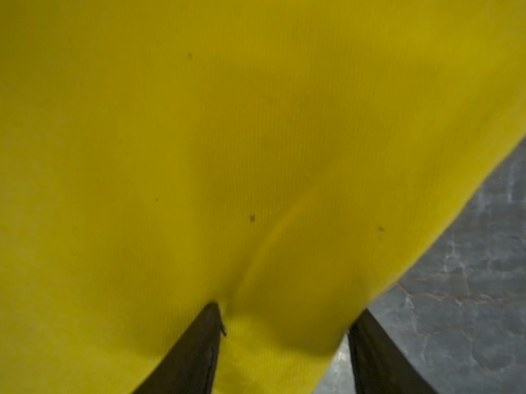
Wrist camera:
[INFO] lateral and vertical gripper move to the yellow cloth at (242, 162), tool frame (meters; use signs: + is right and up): (-0.014, 0.054)
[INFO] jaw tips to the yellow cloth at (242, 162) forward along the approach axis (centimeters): 2.6
